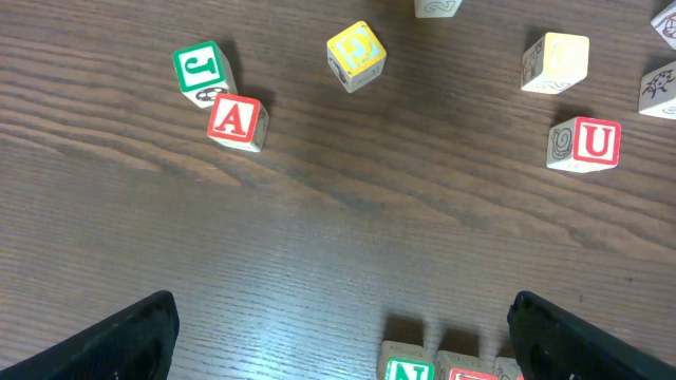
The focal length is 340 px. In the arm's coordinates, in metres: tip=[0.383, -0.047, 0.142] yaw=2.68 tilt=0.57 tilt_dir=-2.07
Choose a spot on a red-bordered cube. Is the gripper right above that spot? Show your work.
Red-bordered cube: pixel (240, 117)
Spot straight below the gripper: (333, 261)
Error right in the image ≈ -0.062 m
Error up in the image ≈ 0.094 m
Image right, in the arm's axes = (cos(yaw), sin(yaw)) = (cos(2.68), sin(2.68)) = (-0.895, 0.445)
Image up, in the arm's axes = (-sin(yaw), cos(yaw)) = (-0.445, -0.895)
Move = error right × image right + error up × image up = -0.062 × (-0.895, 0.445) + 0.094 × (-0.445, -0.895) = (0.014, -0.112) m
Target = tip + move = (0.383, -0.047) + (0.014, -0.112) = (0.397, -0.159) m
Length of the move = √(0.014² + (-0.112)²) = 0.113 m
Lined up (within 0.02 m)? 0.113 ≥ 0.02, so no
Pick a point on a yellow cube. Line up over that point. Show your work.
Yellow cube: pixel (555, 68)
Spot straight below the gripper: (333, 261)
Error right in the image ≈ 0.145 m
Error up in the image ≈ 0.131 m
Image right, in the arm's axes = (cos(yaw), sin(yaw)) = (cos(2.68), sin(2.68)) = (-0.895, 0.445)
Image up, in the arm's axes = (-sin(yaw), cos(yaw)) = (-0.445, -0.895)
Move = error right × image right + error up × image up = 0.145 × (-0.895, 0.445) + 0.131 × (-0.445, -0.895) = (-0.188, -0.053) m
Target = tip + move = (0.383, -0.047) + (-0.188, -0.053) = (0.195, -0.100) m
Length of the move = √((-0.188)² + (-0.053)²) = 0.195 m
Lined up to begin with (within 0.02 m)? 0.195 ≥ 0.02, so no
